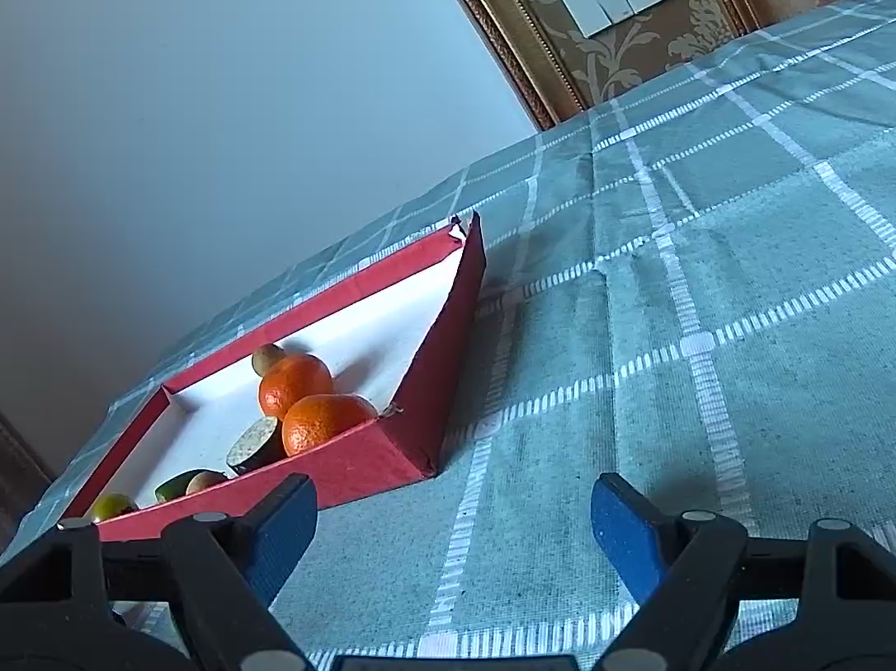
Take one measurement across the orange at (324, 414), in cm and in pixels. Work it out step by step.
Actual span ≈ 3.8 cm
Edge pixels: (283, 435), (362, 397)
Apparent span = sqrt((362 - 283)^2 + (435 - 397)^2) = 88 px
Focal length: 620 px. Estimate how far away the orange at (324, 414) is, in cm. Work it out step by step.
Distance = focal length * actual span / apparent span = 620 * 3.8 / 88 = 26.8 cm
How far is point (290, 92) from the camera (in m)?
0.88
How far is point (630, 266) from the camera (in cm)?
28.6
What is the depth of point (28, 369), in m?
1.04
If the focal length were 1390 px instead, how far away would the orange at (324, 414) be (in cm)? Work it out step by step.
Distance = focal length * actual span / apparent span = 1390 * 3.8 / 88 = 60.0 cm
